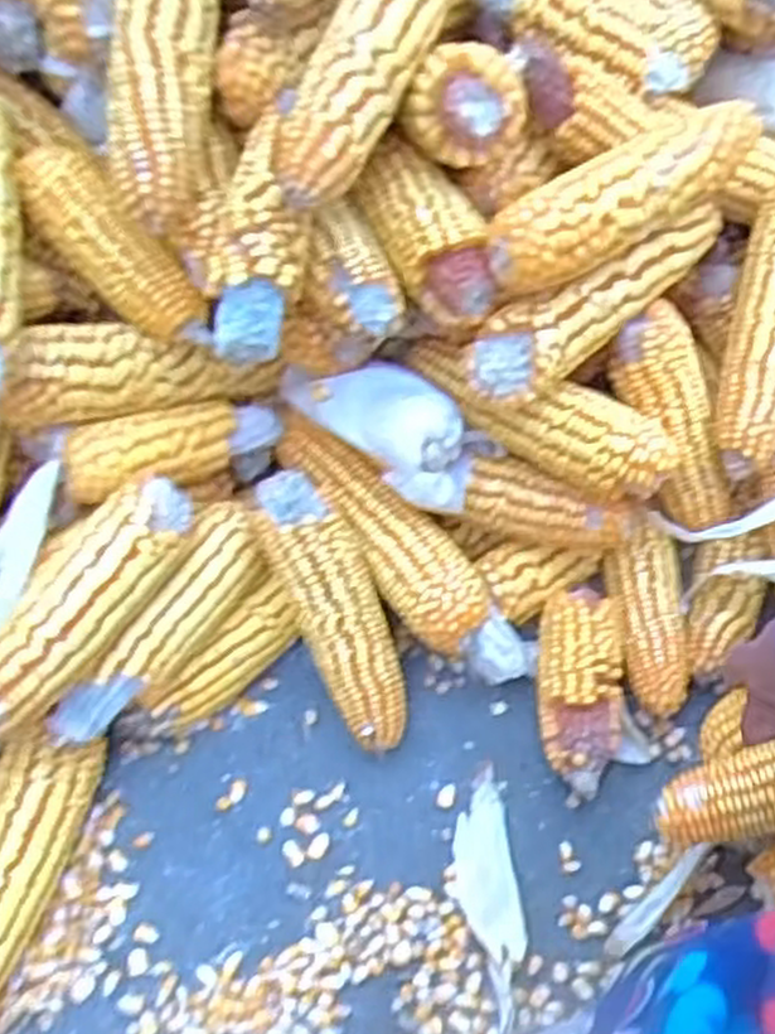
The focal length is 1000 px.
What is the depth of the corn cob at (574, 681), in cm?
60.6
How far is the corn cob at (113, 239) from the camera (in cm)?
52.9
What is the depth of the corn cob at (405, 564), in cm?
60.1
